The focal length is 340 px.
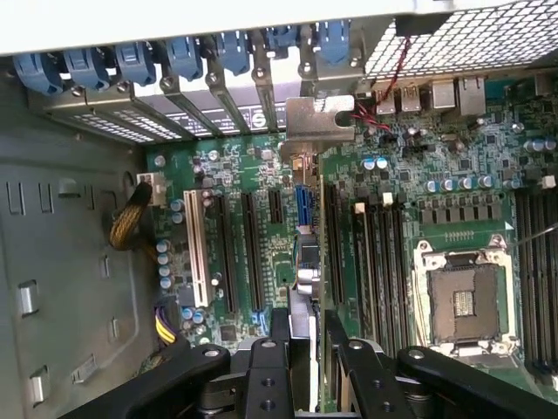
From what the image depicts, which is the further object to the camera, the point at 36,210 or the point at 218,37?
the point at 36,210

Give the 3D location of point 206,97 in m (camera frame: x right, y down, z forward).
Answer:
(-0.034, -0.055, 0.162)

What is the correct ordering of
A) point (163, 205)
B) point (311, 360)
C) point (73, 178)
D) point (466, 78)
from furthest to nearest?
point (163, 205) → point (466, 78) → point (73, 178) → point (311, 360)

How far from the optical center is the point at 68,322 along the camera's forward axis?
168 millimetres

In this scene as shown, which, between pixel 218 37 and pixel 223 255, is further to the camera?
pixel 223 255

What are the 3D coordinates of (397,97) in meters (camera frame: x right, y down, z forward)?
(0.084, -0.082, 0.242)

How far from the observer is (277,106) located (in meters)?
0.191

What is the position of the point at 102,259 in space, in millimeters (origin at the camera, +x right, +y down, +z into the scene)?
(-105, 28, 204)

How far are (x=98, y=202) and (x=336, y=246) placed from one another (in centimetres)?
16.3

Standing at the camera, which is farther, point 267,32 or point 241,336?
point 241,336

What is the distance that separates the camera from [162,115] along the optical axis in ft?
0.606

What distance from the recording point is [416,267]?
0.847ft

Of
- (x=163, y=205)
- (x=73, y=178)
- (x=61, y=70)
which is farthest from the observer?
(x=163, y=205)

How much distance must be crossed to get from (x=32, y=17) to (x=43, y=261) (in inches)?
4.00

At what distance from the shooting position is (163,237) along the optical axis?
0.864 ft

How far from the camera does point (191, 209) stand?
0.250 meters

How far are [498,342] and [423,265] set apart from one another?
83mm

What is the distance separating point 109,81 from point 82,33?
43 mm

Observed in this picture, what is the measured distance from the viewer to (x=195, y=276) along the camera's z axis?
0.251 metres

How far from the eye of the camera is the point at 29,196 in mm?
150

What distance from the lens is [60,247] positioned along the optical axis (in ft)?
0.552

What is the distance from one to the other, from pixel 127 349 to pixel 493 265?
266 mm

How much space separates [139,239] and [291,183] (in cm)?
11.8
